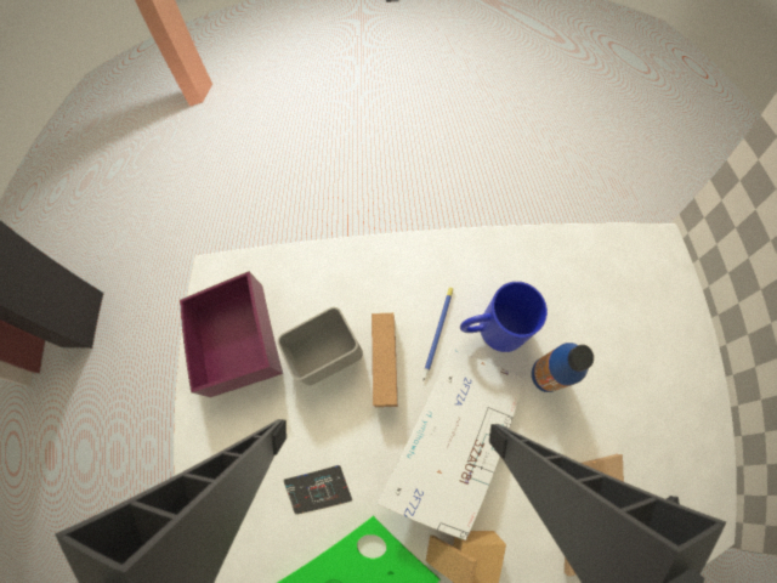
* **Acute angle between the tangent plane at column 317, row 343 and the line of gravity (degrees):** 90
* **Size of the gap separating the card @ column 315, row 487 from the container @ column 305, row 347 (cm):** 11.7
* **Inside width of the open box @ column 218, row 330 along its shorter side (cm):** 12.0
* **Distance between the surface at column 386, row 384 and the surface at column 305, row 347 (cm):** 13.6
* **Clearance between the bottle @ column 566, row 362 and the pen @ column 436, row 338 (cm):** 14.1
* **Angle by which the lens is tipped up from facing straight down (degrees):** 24
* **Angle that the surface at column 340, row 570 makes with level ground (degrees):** 0
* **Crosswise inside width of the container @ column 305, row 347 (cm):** 6.4
